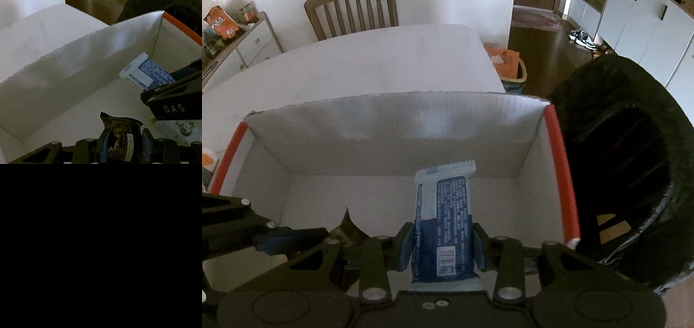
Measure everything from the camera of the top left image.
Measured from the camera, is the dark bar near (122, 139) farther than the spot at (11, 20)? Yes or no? No
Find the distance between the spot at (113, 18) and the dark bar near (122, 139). Around 1.835 metres, point to point.
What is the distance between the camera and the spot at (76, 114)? It's 0.235 metres away.
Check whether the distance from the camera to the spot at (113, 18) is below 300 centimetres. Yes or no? Yes
